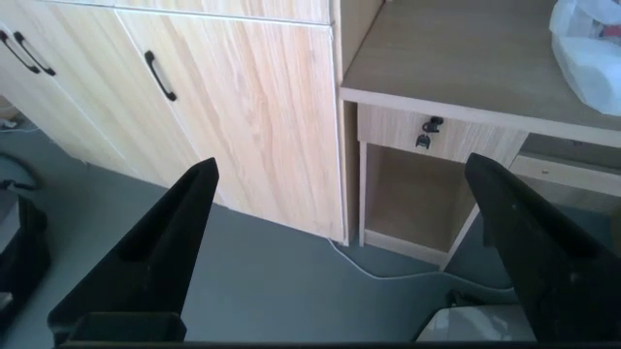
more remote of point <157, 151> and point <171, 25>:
point <157, 151>
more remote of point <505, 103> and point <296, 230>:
point <296, 230>
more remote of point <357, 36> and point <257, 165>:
point <257, 165>
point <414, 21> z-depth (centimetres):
57.3
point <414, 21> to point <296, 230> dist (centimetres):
67.8
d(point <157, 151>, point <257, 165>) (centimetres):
30.3
